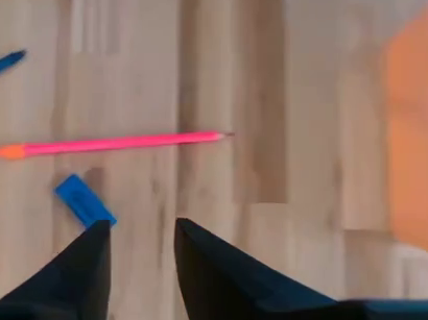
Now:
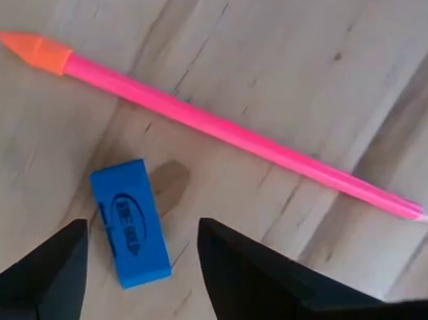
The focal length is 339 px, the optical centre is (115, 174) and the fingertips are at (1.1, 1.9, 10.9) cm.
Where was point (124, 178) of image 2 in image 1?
[72, 185]
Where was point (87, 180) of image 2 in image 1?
[55, 194]
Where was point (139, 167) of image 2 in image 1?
[76, 177]
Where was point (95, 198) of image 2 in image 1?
[62, 200]
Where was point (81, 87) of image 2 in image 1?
[35, 157]
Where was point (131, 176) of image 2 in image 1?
[74, 183]
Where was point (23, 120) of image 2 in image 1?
[17, 182]
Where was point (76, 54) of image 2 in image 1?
[27, 144]
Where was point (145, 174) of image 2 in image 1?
[81, 179]
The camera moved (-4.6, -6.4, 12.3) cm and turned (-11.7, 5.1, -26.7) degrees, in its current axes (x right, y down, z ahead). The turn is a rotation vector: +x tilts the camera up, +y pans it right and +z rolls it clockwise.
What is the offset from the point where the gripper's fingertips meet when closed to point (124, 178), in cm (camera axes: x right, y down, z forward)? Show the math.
Match in image 1: (72, 185)
Lens distortion: small
With the camera's turn undone = (72, 185) rotated by (11.7, -5.1, 26.7) degrees = (57, 89)
Shift in y = 89 - 178 = -89 px
Pixels from centre = 89 - 174 = -85 px
Depth = (focal length · move down - pixels from centre · move ahead) / shift = (339 · (-6.4) - (-85) · 12.3) / (-89) = (-2169.6 - (-1045.5)) / (-89) = -1124.1 / (-89) = 12.6 cm
Right of the camera = (x - centre x) · depth / focal length = (124 - 115) · 12.6 / 339 = 0.3 cm
Down from the camera = (y - centre y) · depth / focal length = (178 - 174) · 12.6 / 339 = 0.1 cm
Offset = (right, down, depth) - fingertips = (0.3, 0.1, 12.6) - (1.1, 1.9, 10.9) = (-0.8, -1.8, 1.7) cm
Between the fingers? no
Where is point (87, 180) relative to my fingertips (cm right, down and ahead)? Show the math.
Match in image 1: (55, 194)
Lens distortion: small
With the camera's turn undone = (55, 194) rotated by (11.7, -5.1, 26.7) degrees = (37, 89)
Shift in y = 89 - 180 = -91 px
Pixels from centre = 89 - 174 = -85 px
Depth = (focal length · move down - pixels from centre · move ahead) / shift = (339 · (-6.4) - (-85) · 12.3) / (-91) = (-2169.6 - (-1045.5)) / (-91) = -1124.1 / (-91) = 12.4 cm
Right of the camera = (x - centre x) · depth / focal length = (87 - 115) · 12.4 / 339 = -1.0 cm
Down from the camera = (y - centre y) · depth / focal length = (180 - 174) · 12.4 / 339 = 0.2 cm
Offset = (right, down, depth) - fingertips = (-1.0, 0.2, 12.4) - (1.1, 1.9, 10.9) = (-2.1, -1.7, 1.5) cm
Between the fingers? no
